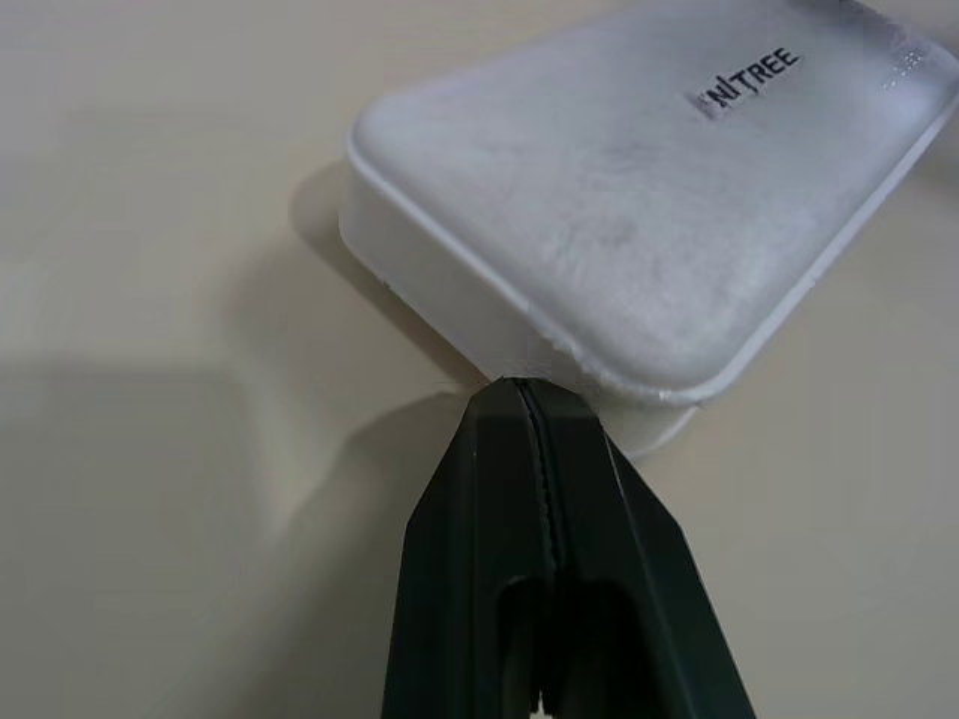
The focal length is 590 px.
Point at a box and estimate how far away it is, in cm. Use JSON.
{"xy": [607, 205], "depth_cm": 10.8}
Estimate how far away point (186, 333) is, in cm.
11.7
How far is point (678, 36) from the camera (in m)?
0.15
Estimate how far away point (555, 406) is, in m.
0.08
